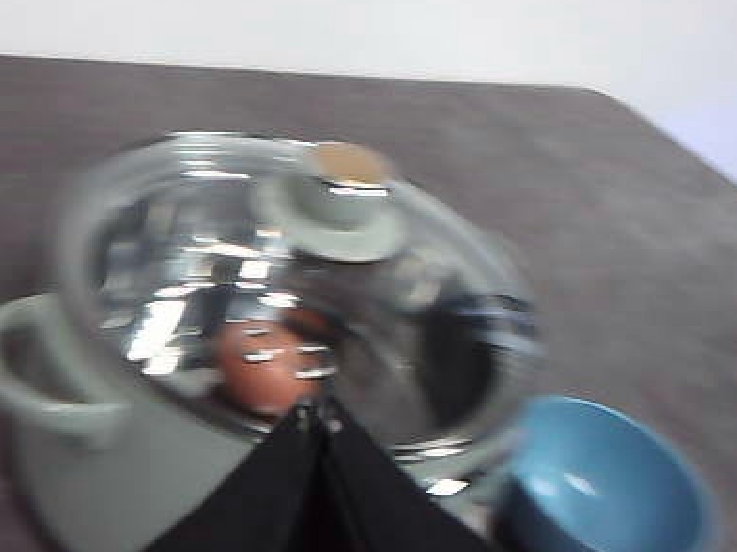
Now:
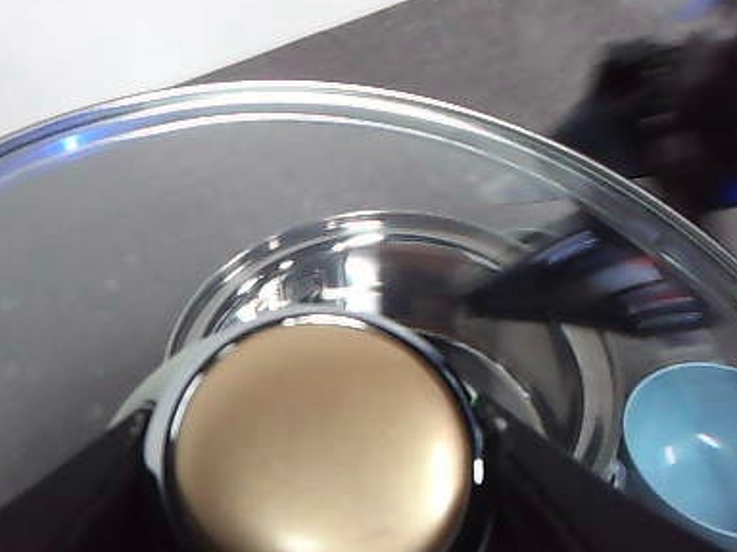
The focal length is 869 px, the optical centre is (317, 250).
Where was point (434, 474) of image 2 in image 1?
moved
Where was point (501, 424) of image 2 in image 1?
on the gripper
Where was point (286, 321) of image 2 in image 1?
moved
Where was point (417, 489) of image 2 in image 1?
moved
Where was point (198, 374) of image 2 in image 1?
moved
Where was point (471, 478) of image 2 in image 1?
moved
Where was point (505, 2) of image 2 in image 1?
[436, 107]
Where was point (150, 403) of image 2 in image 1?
moved
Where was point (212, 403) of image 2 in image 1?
moved
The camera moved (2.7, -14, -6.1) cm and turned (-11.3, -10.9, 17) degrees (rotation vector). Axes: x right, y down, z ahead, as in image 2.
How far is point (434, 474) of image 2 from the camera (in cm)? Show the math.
Same point in image 1: it moved, so can't triangulate
Depth ≈ 10.3 cm
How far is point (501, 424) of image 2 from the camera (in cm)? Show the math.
Same point in image 1: it moves with the camera, so can't triangulate
Depth ≈ 11.9 cm
